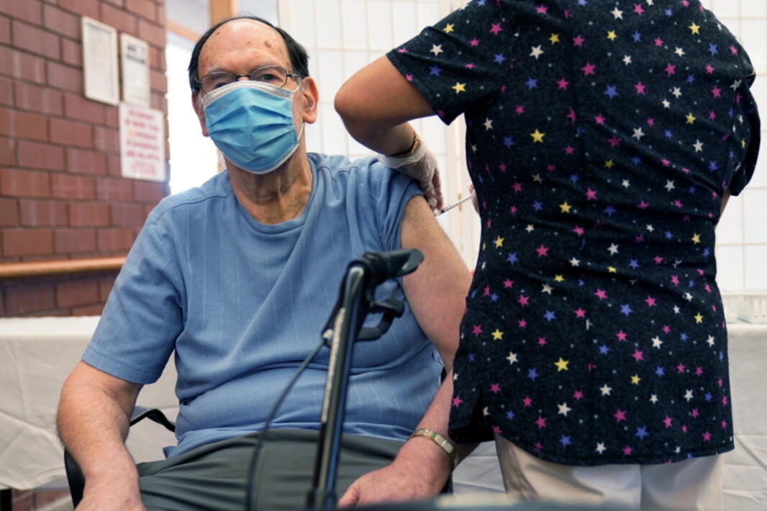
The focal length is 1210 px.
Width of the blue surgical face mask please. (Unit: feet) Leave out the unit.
0.5

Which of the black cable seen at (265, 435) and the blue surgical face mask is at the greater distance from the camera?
blue surgical face mask

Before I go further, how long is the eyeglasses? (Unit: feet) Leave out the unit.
0.5

